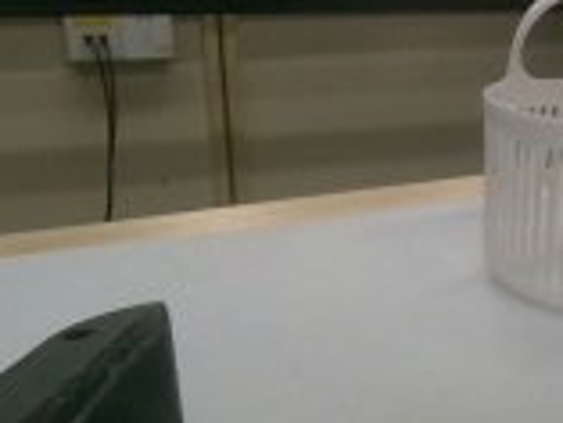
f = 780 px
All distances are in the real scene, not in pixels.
How long would a straight line from point (x=460, y=313) to point (x=209, y=116) be? Answer: Approximately 1.23m.
Point (x=464, y=123) closer than 4m to the lens? Return a boolean. Answer: true
I want to know how far point (x=130, y=202) is from point (x=44, y=299). Answer: Roughly 1.18m in a straight line.
Guess how far point (x=209, y=116) is from the lens. Answer: Close to 1.54m.
Pick the nearer of point (x=130, y=202) and point (x=44, y=299). Answer: Point (x=44, y=299) is nearer the lens.
depth from camera for point (x=30, y=5) Answer: Roughly 1.39m from the viewpoint.
How far is point (x=464, y=123) located from point (x=464, y=73)? Answer: Just about 0.11m.
Tell which is farther away: point (x=464, y=73) or point (x=460, y=313). Answer: Farther: point (x=464, y=73)
